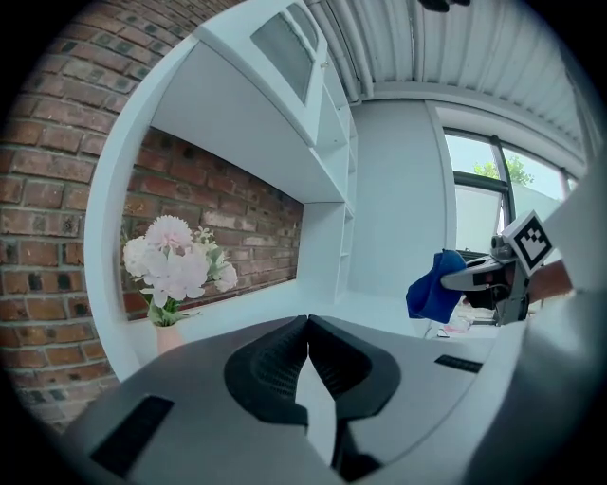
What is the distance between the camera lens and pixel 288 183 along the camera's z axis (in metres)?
0.524

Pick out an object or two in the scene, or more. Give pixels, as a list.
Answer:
- vase [168, 337]

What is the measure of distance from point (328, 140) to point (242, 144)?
0.534m

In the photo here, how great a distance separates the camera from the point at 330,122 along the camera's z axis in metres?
0.517

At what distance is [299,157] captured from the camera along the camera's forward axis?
345mm

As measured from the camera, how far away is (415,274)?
2.579 ft

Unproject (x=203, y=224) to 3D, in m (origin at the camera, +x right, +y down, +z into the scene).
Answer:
(-0.321, -0.062, 0.390)

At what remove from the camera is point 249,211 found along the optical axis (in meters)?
0.554

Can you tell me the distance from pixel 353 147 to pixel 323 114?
54.0 centimetres

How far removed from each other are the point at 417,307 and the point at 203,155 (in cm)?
66.6

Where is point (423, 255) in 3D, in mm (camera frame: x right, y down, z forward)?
(755, 73, 774)

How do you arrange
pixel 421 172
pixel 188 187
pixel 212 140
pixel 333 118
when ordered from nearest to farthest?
pixel 212 140
pixel 188 187
pixel 333 118
pixel 421 172

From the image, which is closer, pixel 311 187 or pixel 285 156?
pixel 285 156

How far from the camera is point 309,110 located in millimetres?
250

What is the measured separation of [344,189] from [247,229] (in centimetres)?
48.3

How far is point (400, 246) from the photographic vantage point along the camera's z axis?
825 mm

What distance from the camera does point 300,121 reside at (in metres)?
0.226

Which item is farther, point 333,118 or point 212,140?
point 333,118
